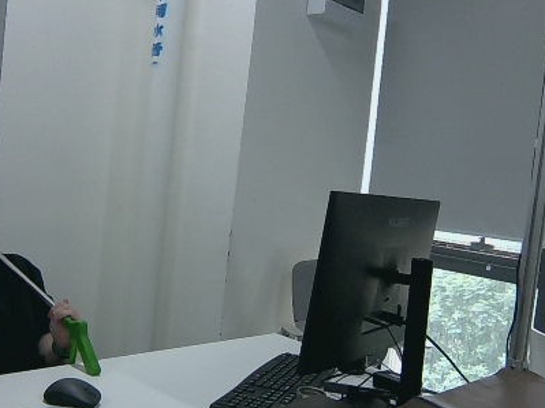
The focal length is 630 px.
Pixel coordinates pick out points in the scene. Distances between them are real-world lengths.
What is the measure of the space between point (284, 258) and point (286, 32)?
0.937m

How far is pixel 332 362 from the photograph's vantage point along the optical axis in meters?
1.132

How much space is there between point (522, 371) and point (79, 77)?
2.052 meters

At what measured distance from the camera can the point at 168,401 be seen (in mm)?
1233

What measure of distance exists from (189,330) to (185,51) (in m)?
1.163

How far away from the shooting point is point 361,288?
117.4 centimetres

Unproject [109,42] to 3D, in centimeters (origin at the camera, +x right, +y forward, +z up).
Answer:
(-70.2, 272.7, 69.5)

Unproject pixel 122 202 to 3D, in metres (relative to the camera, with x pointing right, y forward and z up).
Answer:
(-0.662, 2.767, 0.006)

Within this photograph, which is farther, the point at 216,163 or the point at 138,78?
the point at 138,78

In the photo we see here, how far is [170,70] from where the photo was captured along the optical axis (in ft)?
8.543

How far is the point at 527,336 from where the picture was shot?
135.9cm

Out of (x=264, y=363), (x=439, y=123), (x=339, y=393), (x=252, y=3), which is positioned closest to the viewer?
(x=339, y=393)

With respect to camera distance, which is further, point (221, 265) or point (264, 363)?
point (221, 265)

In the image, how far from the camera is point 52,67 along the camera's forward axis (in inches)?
100.37

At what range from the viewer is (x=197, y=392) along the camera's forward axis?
130.3 cm

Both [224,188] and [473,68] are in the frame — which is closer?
[224,188]

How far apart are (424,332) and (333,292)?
23.7 centimetres

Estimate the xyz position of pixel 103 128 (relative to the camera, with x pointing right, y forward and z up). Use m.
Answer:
(-0.738, 2.744, 0.327)

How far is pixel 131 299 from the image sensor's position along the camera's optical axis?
266.6 centimetres

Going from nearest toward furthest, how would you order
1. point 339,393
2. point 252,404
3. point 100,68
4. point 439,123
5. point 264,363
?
point 252,404 < point 339,393 < point 264,363 < point 100,68 < point 439,123

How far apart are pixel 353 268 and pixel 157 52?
68.96 inches

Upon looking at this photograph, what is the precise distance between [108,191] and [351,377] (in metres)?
1.666

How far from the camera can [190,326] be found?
256.3 cm
